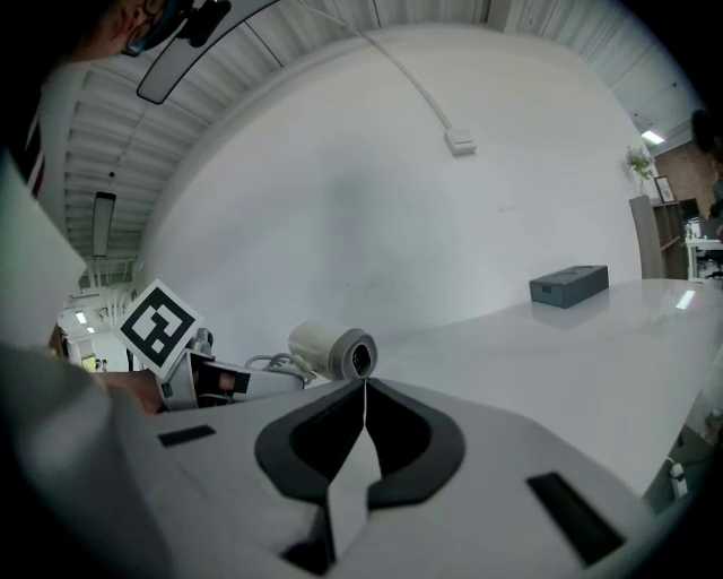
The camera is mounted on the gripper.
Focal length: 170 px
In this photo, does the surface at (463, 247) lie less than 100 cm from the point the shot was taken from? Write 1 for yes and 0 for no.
1
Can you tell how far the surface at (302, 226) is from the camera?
Around 59.9 cm
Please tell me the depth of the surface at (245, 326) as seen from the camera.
Around 71.9 cm
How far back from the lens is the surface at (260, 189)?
Around 63.5 cm
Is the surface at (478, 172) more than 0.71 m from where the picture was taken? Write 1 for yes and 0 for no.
0
